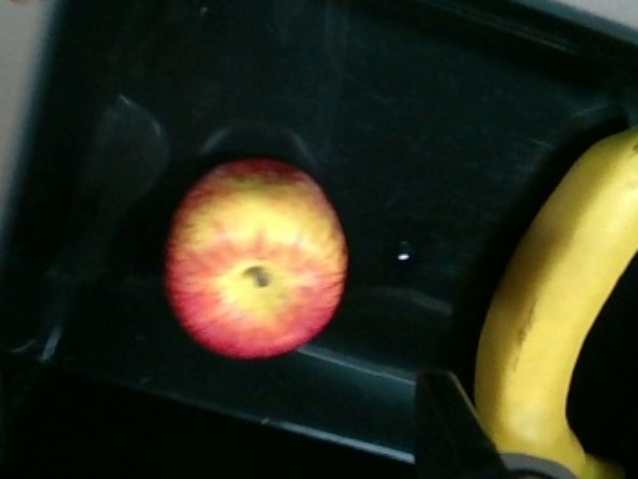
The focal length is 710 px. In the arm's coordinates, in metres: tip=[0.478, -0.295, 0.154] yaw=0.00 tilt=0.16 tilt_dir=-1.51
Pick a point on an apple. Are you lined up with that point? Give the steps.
Apple: pixel (256, 247)
Spot straight below the gripper: (220, 251)
Error right in the image ~ 0.013 m
Error up in the image ~ 0.001 m
Image right, in the arm's axes = (cos(yaw), sin(yaw)) = (cos(0.00), sin(0.00)) = (1.000, 0.000)
Image up, in the arm's axes = (-sin(yaw), cos(yaw)) = (0.000, 1.000)
Move = error right * image right + error up * image up = 0.013 * (1.000, 0.000) + 0.001 * (0.000, 1.000) = (0.013, 0.001) m
Target = tip + move = (0.478, -0.295) + (0.013, 0.001) = (0.491, -0.294) m
Distance to move = sqrt(0.013**2 + 0.001**2) = 0.013 m
Lined up (within 0.02 m)? 0.013 < 0.02, so yes
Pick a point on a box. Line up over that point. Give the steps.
Box: pixel (223, 24)
Spot straight below the gripper: (220, 251)
Error right in the image ~ 0.001 m
Error up in the image ~ 0.076 m
Image right, in the arm's axes = (cos(yaw), sin(yaw)) = (cos(0.00), sin(0.00)) = (1.000, 0.000)
Image up, in the arm's axes = (-sin(yaw), cos(yaw)) = (0.000, 1.000)
Move = error right * image right + error up * image up = 0.001 * (1.000, 0.000) + 0.076 * (0.000, 1.000) = (0.001, 0.076) m
Target = tip + move = (0.478, -0.295) + (0.001, 0.076) = (0.479, -0.219) m
Distance to move = sqrt(0.001**2 + 0.076**2) = 0.076 m
Lined up to begin with (within 0.02 m)? 0.076 >= 0.02, so no
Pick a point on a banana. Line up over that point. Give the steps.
Banana: pixel (599, 215)
Spot straight below the gripper: (220, 251)
Error right in the image ~ 0.153 m
Error up in the image ~ -0.001 m
Image right, in the arm's axes = (cos(yaw), sin(yaw)) = (cos(0.00), sin(0.00)) = (1.000, 0.000)
Image up, in the arm's axes = (-sin(yaw), cos(yaw)) = (0.000, 1.000)
Move = error right * image right + error up * image up = 0.153 * (1.000, 0.000) + (-0.001) * (0.000, 1.000) = (0.153, -0.001) m
Target = tip + move = (0.478, -0.295) + (0.153, -0.001) = (0.631, -0.296) m
Distance to move = sqrt(0.153**2 + (-0.001)**2) = 0.153 m
Lined up to begin with (within 0.02 m)? 0.153 >= 0.02, so no
